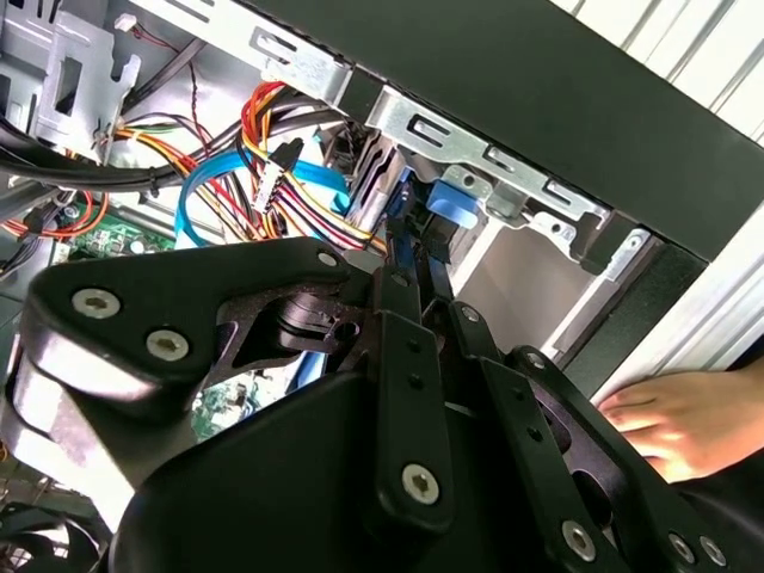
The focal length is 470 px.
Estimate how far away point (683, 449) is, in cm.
38.3
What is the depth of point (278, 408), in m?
0.075
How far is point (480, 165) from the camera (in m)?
0.145
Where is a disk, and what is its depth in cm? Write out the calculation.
Location: (444, 207)
Endpoints: (430, 193), (477, 216)
Size in pixels = sqrt((477 - 430)^2 + (216 - 193)^2) = 52 px
Actual size ≈ 1.8 cm
Distance = focal length * actual size / size in pixels = 470 * 1.8 / 52 = 16.3 cm
